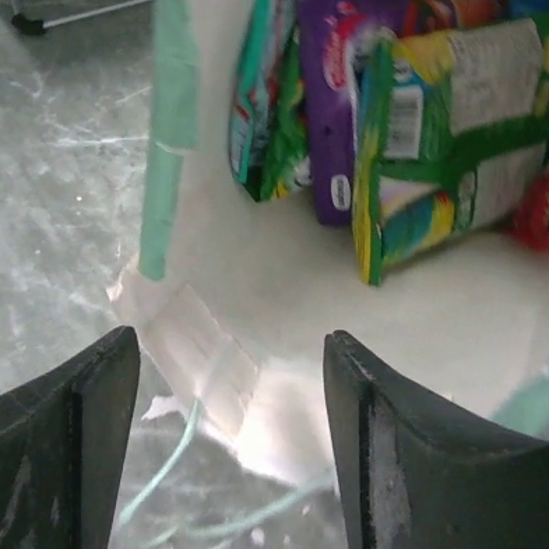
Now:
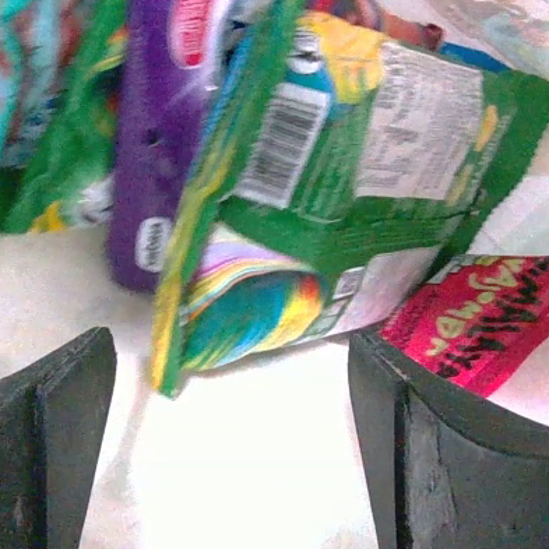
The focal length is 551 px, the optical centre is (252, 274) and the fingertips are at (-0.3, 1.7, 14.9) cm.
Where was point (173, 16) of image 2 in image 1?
[325, 65]
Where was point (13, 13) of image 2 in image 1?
[246, 91]
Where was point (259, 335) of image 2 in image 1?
[421, 235]
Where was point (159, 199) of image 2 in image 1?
[338, 164]
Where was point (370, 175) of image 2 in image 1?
[463, 117]
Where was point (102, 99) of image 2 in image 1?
[296, 118]
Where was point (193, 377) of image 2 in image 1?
[388, 274]
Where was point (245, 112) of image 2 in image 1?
[377, 112]
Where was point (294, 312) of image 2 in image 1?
[439, 215]
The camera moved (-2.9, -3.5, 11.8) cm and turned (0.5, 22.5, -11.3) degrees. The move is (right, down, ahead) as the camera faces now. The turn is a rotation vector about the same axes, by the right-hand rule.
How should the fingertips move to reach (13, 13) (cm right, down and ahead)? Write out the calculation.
Match in image 1: (246, 91)
Lens distortion: too large to triangulate
Depth by eye ≈ 13.2 cm
Right of the camera = (x − centre x) × depth / focal length = (13 − 252) × 13.2 / 551 = -5.7 cm
Down from the camera = (y − centre y) × depth / focal length = (13 − 274) × 13.2 / 551 = -6.3 cm
From the fingertips = (right, down, depth) − fingertips = (-5.7, -6.3, 13.2) − (-0.3, 1.7, 14.9) = (-5.4, -8.0, -1.7) cm
Would closing now pinch that exact spot? no
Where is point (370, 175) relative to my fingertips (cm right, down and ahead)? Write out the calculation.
Match in image 1: (463, 117)
Lens distortion: small
Corrected for the turn = (463, 117) rotated by (-0.5, -22.5, 11.3) degrees = (262, 154)
Shift in x = 262 − 370 = -108 px
Pixels from centre = 262 − 252 = 10 px
Depth = (focal length × move right − pixels from centre × move ahead) / shift = (551 × (-2.9) − 10 × 11.8) / (-108) = (-1597.9 − 118) / (-108) = -1715.9 / (-108) = 15.9 cm
Right of the camera = (x − centre x) × depth / focal length = (370 − 252) × 15.9 / 551 = 3.4 cm
Down from the camera = (y − centre y) × depth / focal length = (175 − 274) × 15.9 / 551 = -2.9 cm
From the fingertips = (right, down, depth) − fingertips = (3.4, -2.9, 15.9) − (-0.3, 1.7, 14.9) = (3.7, -4.6, 1.0) cm
Would closing now pinch that exact spot? no
